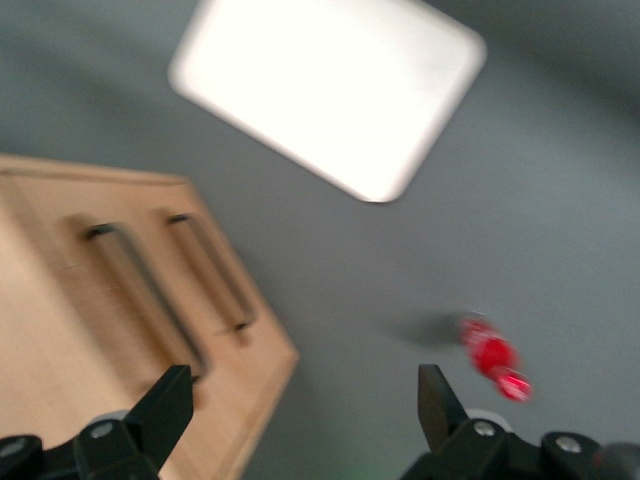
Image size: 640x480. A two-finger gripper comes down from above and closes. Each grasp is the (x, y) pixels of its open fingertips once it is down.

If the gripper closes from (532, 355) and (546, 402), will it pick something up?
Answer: No

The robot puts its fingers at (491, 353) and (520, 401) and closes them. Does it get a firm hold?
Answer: Yes

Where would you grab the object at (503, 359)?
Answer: [[483, 393], [525, 357]]

